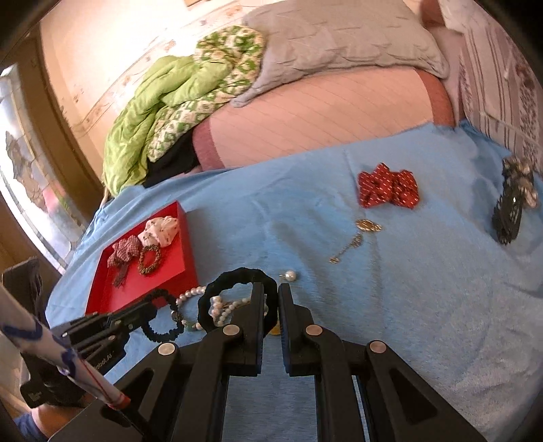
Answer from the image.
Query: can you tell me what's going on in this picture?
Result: a black robot gripper is reaching over a bed with a blue sheet, where hair accessories and jewelry are scattered around and pillows and a blanket are piled at the back.
Query: Quick one: depth of pixel (210, 267)? Tell me briefly.
Result: The camera is 0.29 m from pixel (210, 267).
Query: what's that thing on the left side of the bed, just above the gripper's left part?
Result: it's an open red box with some accessories in it.
Query: Tell me the distance from the viewpoint to the black scrunchie at (238, 292). Tell me briefly.
Result: Its depth is about 0.24 m.
Query: If you measured from the camera, would the red dotted bow at (389, 185) or pixel (240, 182) be closer? Answer in a sentence.
Result: It looks like the red dotted bow at (389, 185) is nearer.
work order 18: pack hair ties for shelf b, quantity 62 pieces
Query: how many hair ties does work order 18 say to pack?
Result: it says to pack 62 pieces.
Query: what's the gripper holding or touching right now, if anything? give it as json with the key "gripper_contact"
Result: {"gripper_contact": "black twisted loop"}
Query: Kindly provide the distance between the black scrunchie at (238, 292) and pixel (156, 276). Tell me briefly.
Result: Around 0.16 m.
